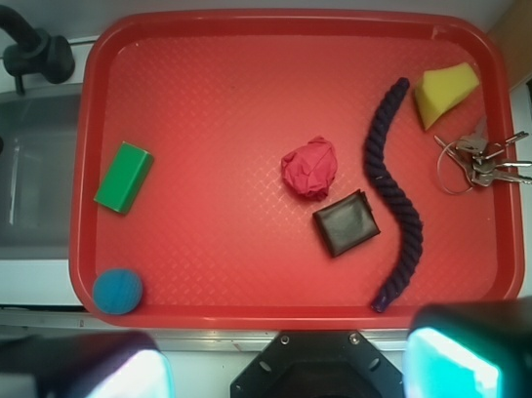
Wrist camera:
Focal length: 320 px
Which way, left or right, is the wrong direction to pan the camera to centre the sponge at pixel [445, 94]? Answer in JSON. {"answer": "left"}
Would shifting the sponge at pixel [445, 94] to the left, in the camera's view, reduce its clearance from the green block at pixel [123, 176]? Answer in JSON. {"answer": "yes"}
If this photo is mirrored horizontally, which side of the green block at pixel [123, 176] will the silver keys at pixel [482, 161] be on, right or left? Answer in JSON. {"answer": "left"}
